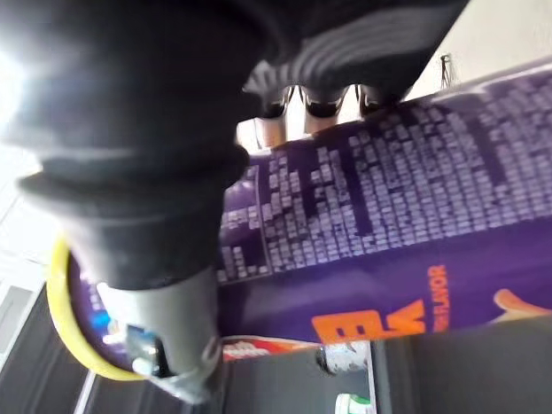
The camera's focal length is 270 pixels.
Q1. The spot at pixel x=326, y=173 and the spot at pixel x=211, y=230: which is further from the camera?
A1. the spot at pixel x=326, y=173

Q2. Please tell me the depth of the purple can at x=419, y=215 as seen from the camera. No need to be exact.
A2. 3 inches

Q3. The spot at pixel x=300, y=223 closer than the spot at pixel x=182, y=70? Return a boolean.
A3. false

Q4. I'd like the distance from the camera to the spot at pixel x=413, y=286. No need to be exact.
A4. 3 inches

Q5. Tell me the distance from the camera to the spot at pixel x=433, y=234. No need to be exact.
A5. 3 inches

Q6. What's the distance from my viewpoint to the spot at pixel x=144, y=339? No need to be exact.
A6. 3 inches

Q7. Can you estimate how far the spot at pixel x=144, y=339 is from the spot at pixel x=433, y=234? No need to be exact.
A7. 3 inches

